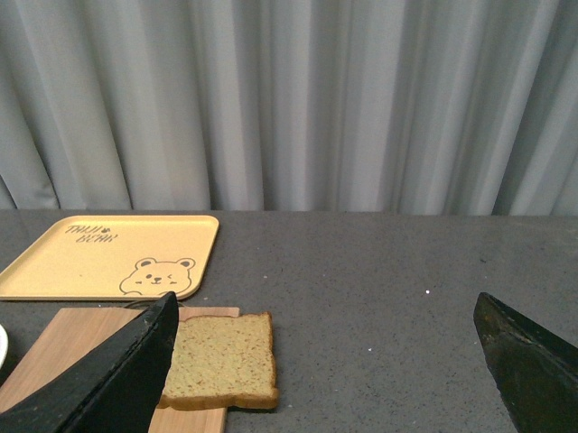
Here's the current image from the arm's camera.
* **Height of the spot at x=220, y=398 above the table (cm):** 2.3
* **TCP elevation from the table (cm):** 28.2
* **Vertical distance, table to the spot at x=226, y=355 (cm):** 2.7
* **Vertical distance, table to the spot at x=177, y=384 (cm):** 2.7
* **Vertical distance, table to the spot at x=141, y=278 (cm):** 0.0
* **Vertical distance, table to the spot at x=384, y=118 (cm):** 19.2
